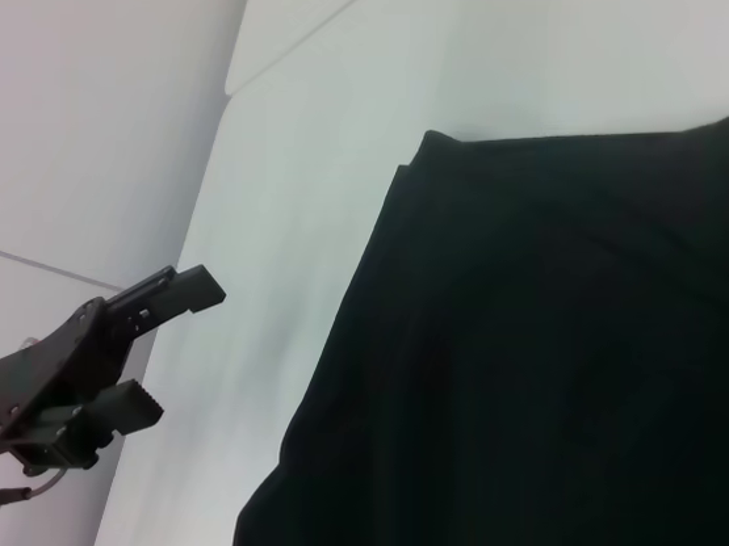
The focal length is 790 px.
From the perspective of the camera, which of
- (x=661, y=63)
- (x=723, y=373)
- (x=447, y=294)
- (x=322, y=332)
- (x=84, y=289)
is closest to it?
(x=723, y=373)

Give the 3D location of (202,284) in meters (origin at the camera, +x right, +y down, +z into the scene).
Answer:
(-0.086, 0.006, 0.424)

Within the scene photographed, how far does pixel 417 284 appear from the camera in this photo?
0.372m

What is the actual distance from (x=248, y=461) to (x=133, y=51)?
508mm

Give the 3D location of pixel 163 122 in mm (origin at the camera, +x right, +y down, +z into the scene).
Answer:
(-211, -158, 849)

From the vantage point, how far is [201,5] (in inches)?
34.49

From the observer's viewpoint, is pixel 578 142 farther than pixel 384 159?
No

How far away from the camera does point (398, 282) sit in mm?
386

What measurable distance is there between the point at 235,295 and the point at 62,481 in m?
0.306

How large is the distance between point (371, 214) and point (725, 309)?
25.5cm

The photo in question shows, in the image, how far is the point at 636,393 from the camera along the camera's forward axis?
256mm

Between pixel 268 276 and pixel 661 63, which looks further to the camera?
pixel 268 276

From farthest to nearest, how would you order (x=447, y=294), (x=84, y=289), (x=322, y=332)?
1. (x=84, y=289)
2. (x=322, y=332)
3. (x=447, y=294)

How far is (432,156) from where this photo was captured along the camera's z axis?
0.404 meters

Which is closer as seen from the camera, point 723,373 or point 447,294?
point 723,373

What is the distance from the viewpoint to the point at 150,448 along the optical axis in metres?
0.680

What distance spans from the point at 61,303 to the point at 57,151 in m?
0.149

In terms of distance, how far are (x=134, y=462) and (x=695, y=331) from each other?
22.47 inches

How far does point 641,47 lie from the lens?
0.317 metres

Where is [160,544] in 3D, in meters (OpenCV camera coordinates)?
(-0.150, 0.200, 0.589)

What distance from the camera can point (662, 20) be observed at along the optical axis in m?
0.311

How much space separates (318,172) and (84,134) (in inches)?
14.09

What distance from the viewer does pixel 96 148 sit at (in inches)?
32.00
